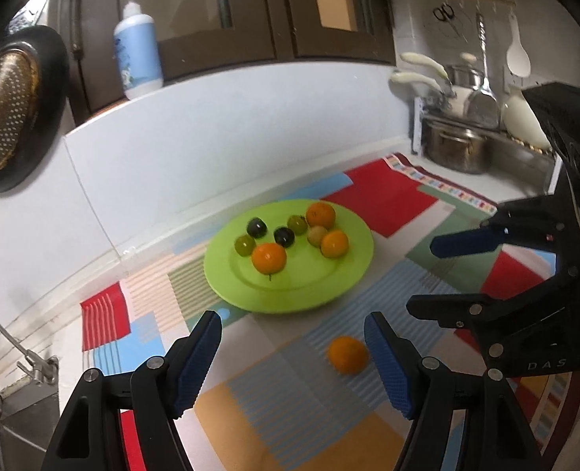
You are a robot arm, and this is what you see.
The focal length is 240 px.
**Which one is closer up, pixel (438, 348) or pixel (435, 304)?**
Pixel (435, 304)

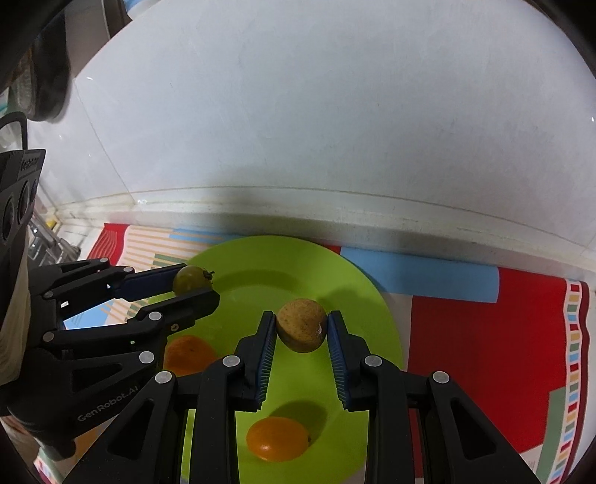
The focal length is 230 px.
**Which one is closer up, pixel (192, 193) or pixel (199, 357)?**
Pixel (199, 357)

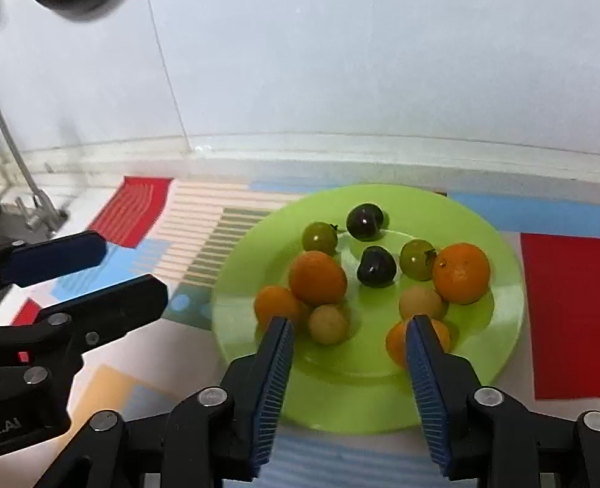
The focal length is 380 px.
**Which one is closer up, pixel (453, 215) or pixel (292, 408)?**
Pixel (292, 408)

